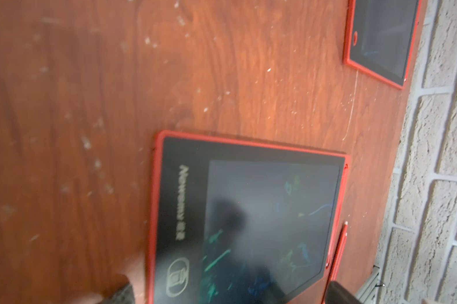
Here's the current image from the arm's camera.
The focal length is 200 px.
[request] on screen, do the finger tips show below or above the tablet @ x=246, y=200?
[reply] below
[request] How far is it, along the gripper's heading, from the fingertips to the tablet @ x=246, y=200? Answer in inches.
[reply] 2
